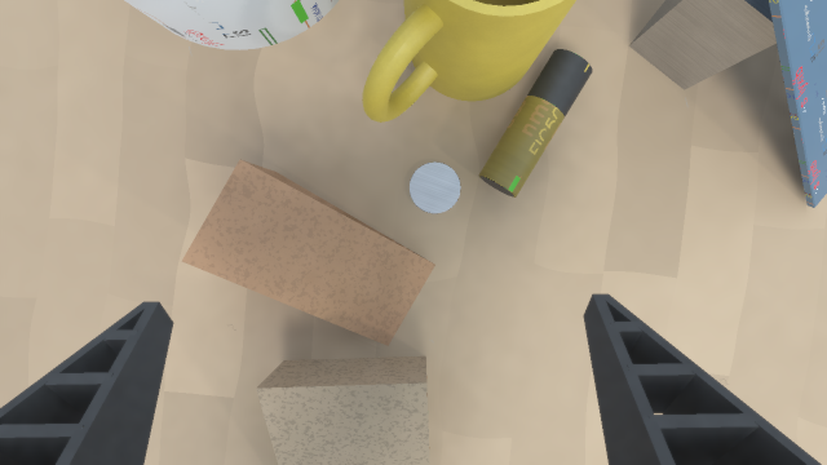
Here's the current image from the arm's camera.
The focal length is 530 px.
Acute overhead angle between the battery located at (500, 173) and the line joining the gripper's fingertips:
58°
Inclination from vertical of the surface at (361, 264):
60°
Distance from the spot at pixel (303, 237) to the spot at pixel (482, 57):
10.7 centimeters
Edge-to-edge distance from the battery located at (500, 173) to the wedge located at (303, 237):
4.8 centimeters
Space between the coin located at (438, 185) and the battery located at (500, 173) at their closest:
1.0 centimeters
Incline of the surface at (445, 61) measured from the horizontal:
90°
